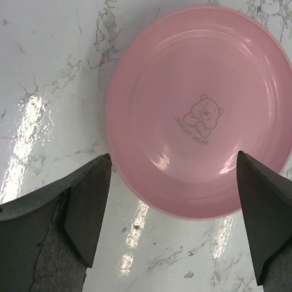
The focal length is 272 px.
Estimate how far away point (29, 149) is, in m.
0.23
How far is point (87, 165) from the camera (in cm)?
12.5
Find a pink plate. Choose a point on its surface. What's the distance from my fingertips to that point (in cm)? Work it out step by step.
Where the fingertips would meet: at (172, 161), depth ≈ 14.9 cm
Pink plate: at (202, 108), depth ≈ 27.6 cm
Ahead = object depth - fingertip depth = 27.6 - 14.9 = 12.7 cm
Right of the fingertips ≈ 3.0 cm
Down from the fingertips ≈ -3.8 cm
Total distance = √(ahead² + right² + down²) = √(12.7² + 3.0² + (-3.8)²) = 13.6 cm
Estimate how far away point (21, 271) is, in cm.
6.7
